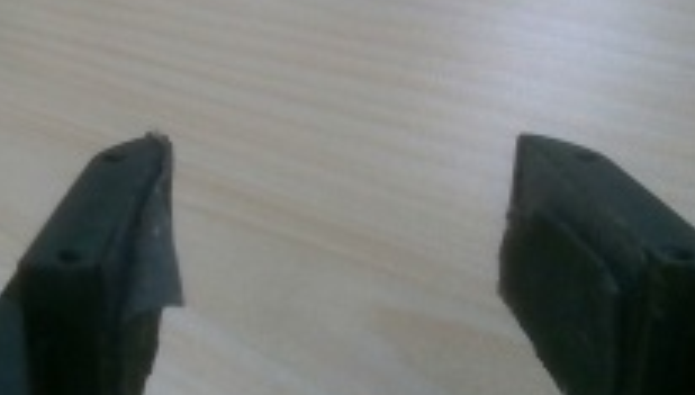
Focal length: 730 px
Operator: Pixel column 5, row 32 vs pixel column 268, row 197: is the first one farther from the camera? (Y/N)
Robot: Y.
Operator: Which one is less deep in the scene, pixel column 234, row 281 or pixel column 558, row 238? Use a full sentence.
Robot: In this photo, of pixel column 234, row 281 and pixel column 558, row 238, the one closer to the camera is pixel column 558, row 238.
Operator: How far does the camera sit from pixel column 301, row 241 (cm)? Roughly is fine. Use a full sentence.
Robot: In this image, the depth of pixel column 301, row 241 is roughly 17 cm.
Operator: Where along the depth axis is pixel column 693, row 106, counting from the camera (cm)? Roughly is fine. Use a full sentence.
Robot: From the lens, pixel column 693, row 106 is about 20 cm away.
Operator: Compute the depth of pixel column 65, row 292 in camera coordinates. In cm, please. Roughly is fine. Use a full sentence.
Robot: Looking through the camera, pixel column 65, row 292 is about 7 cm away.
